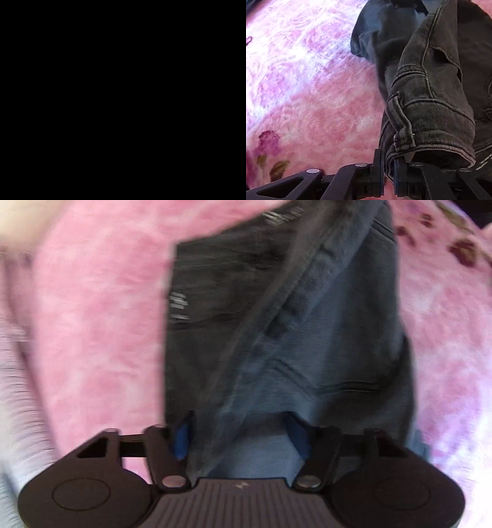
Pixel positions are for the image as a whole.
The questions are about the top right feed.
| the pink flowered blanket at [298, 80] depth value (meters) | 0.43 |
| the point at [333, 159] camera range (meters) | 0.32 |
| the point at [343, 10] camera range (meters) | 0.54 |
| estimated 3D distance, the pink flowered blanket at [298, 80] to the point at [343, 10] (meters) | 0.24 |
